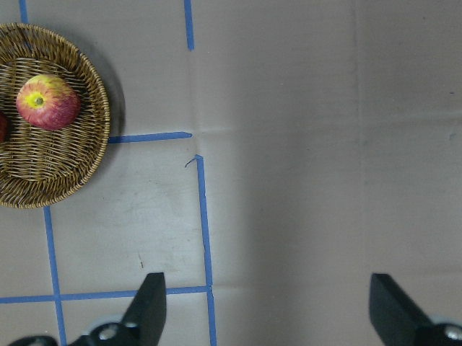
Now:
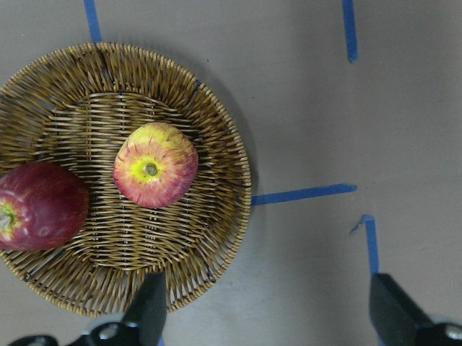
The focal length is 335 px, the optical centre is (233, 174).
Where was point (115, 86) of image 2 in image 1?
[33, 54]
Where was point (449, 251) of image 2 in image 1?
[253, 184]
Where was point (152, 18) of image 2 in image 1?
[62, 12]
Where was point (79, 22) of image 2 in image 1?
[14, 12]
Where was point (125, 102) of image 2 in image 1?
[39, 65]
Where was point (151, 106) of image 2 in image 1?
[56, 69]
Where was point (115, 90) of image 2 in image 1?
[33, 57]
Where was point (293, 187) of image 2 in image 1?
[149, 131]
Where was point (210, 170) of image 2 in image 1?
[92, 114]
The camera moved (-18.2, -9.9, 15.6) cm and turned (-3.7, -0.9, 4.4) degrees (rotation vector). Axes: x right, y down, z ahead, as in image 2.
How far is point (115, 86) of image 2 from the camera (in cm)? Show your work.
Match in image 1: (33, 54)
Lens distortion: small
Corrected for the turn = (33, 54) rotated by (3.7, 0.9, -4.4) degrees = (26, 46)
Parallax in x = 26 - 115 = -89 px
Pixels from centre = 26 - 233 = -207 px
Depth = (focal length · move right - pixels from centre · move ahead) / parallax = (335 · (-18.2) - (-207) · 15.6) / (-89) = (-6097 - (-3229.2)) / (-89) = -2867.8 / (-89) = 32.2 cm
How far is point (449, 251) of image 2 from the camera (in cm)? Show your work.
Match in image 1: (253, 184)
Lens distortion: small
Corrected for the turn = (253, 184) rotated by (3.7, 0.9, -4.4) degrees = (258, 161)
Parallax in x = 258 - 449 = -191 px
Pixels from centre = 258 - 233 = 25 px
Depth = (focal length · move right - pixels from centre · move ahead) / parallax = (335 · (-18.2) - 25 · 15.6) / (-191) = (-6097 - 390) / (-191) = -6487 / (-191) = 34.0 cm
